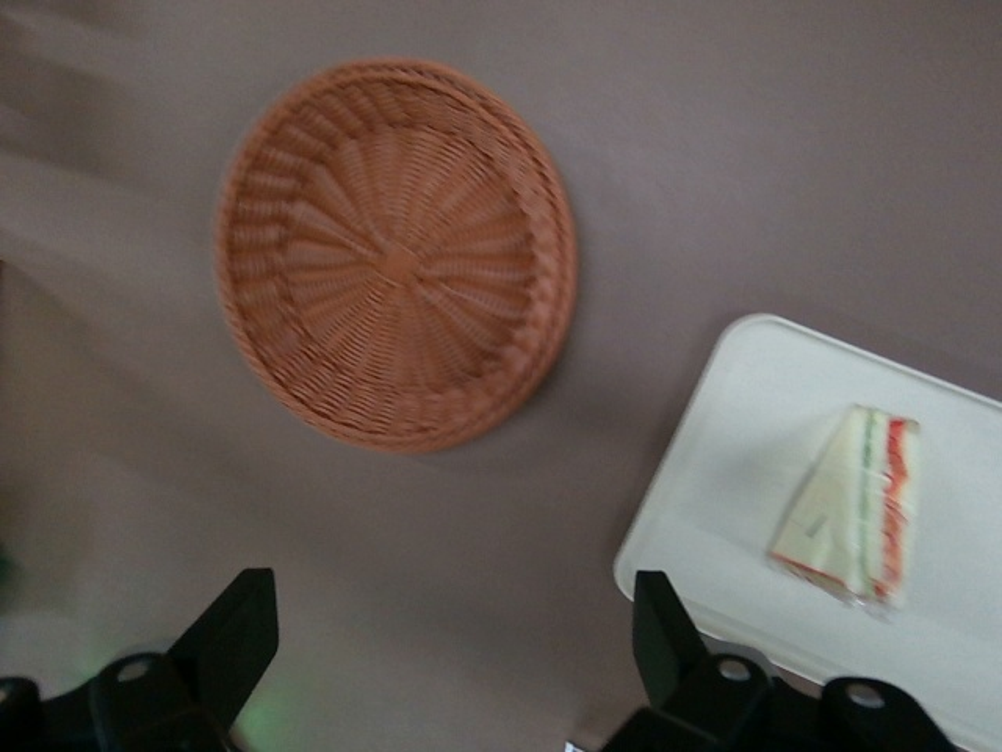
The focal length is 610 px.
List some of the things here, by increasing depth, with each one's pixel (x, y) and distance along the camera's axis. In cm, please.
- wrapped sandwich: [849, 528], 41.0 cm
- white plastic tray: [772, 390], 47.4 cm
- brown wicker basket: [396, 253], 50.3 cm

